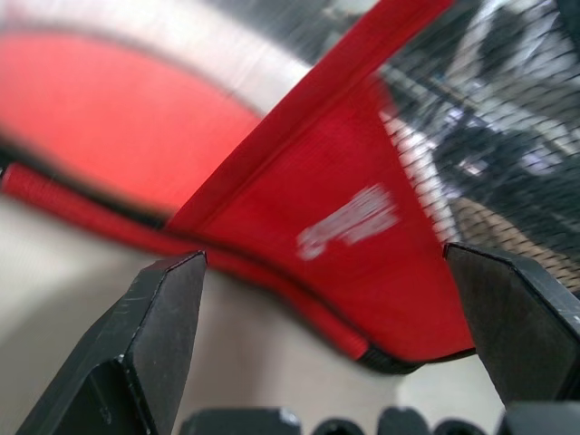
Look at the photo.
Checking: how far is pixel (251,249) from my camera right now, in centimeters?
13 cm
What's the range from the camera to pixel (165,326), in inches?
3 in
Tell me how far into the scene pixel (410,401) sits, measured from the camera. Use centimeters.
15 cm
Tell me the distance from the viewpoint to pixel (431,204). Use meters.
0.11 m
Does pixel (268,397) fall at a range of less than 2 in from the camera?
nope
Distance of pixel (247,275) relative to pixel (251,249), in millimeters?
14 mm
